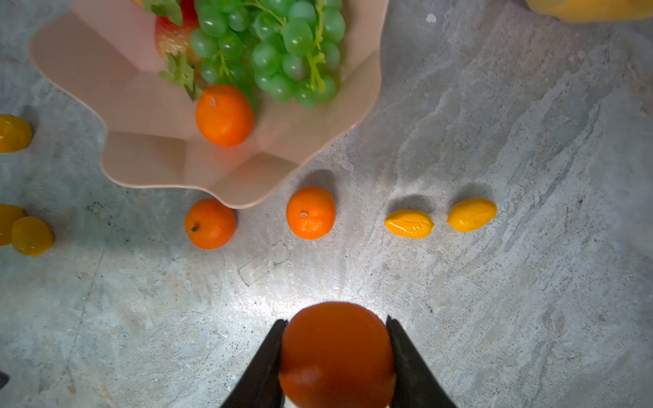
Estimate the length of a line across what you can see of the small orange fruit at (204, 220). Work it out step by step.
Real span ≈ 4.1 cm
Edge pixels: (189, 210), (230, 238)
Span in the image = √((230 - 189)² + (238 - 210)²) = 50 px
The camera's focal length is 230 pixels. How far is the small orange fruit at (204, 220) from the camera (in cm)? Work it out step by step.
Distance = focal length · real span / span in the image = 230 · 4.1 / 50 = 18.9 cm
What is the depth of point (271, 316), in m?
0.22
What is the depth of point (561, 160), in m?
0.19
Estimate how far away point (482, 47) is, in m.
0.19
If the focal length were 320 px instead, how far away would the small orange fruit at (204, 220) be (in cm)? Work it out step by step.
Distance = focal length · real span / span in the image = 320 · 4.1 / 50 = 26.2 cm
